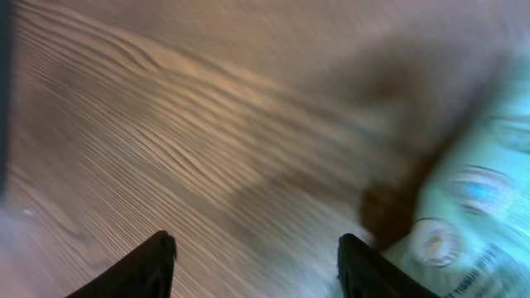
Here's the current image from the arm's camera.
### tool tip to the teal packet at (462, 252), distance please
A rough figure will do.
approx. 7 centimetres

